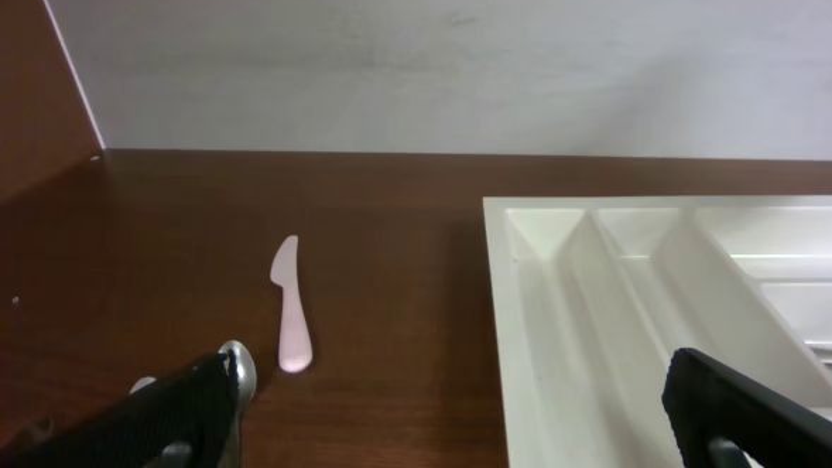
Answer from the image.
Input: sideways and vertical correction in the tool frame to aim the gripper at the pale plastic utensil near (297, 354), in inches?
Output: 4.1 inches left and 5.8 inches down
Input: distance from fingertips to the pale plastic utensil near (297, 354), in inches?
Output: 9.6 inches
